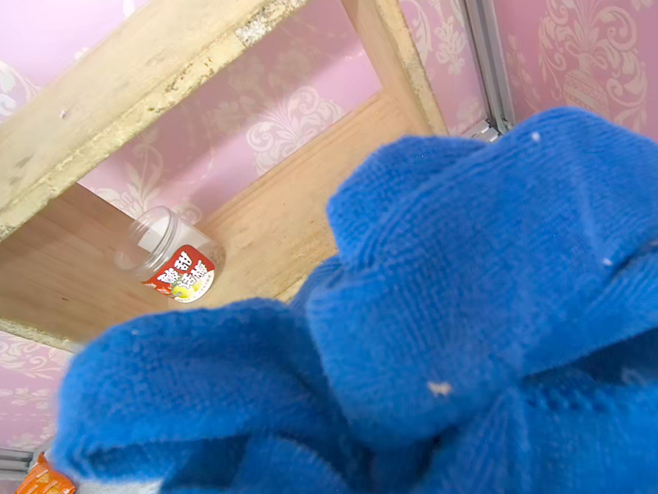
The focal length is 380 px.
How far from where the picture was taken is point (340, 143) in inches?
19.48

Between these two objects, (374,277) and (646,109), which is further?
(646,109)

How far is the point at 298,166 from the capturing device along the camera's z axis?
518 millimetres

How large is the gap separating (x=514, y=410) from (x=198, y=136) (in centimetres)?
57.8

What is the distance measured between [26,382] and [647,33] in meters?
1.02

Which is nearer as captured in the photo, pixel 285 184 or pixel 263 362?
pixel 263 362

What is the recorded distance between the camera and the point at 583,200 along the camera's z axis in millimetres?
62

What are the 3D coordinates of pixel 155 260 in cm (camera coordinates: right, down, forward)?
(-18.1, 1.3, 43.1)

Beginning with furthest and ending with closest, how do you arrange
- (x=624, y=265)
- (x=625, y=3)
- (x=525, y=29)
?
(x=525, y=29), (x=625, y=3), (x=624, y=265)

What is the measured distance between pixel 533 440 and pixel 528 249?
0.102ft

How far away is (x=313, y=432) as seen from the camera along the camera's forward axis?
0.222 ft

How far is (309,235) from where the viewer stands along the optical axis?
1.450 ft

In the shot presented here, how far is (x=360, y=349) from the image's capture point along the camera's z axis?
6.1cm

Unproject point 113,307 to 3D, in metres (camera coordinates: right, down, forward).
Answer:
(-0.231, 0.062, 0.449)

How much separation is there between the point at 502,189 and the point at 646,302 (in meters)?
0.03

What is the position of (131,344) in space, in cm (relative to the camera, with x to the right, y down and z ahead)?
(-3.3, 1.5, 6.9)

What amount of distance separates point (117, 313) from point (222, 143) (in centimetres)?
26.1

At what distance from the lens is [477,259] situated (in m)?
0.06

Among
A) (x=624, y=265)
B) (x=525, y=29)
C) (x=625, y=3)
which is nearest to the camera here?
(x=624, y=265)

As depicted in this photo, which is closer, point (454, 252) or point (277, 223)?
point (454, 252)

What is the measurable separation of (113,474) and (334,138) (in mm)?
473

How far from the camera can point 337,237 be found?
69 millimetres

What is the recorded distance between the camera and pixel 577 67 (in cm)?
38.3
